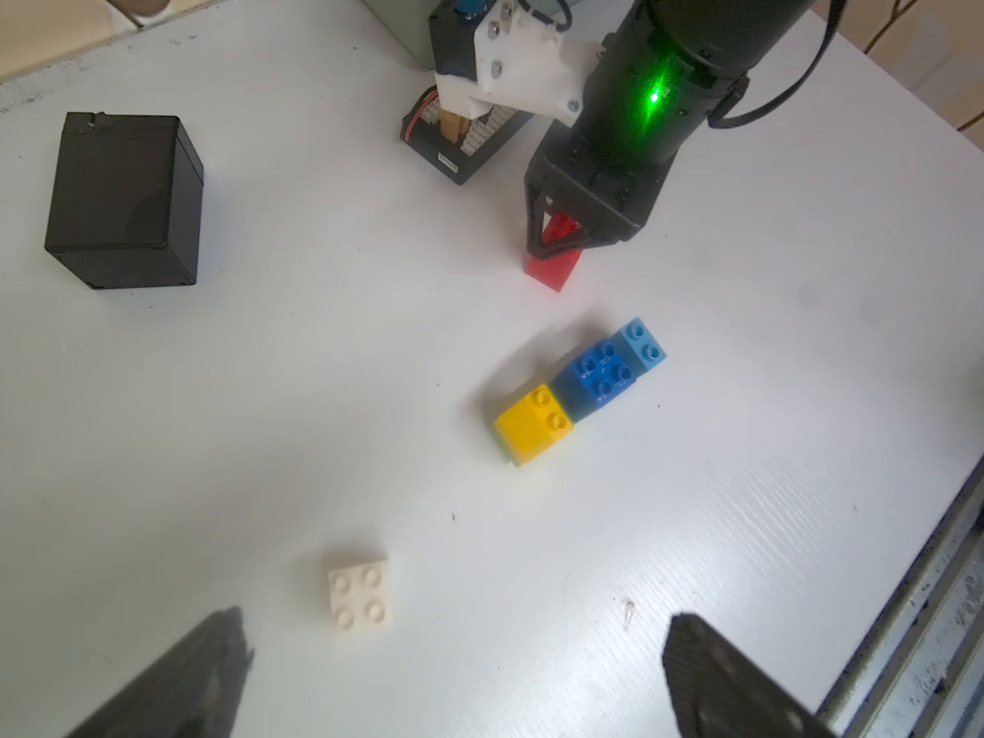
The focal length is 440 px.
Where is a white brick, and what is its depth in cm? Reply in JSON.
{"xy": [360, 595], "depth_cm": 22.6}
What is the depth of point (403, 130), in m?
0.35
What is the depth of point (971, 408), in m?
0.35
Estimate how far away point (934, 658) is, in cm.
28.6
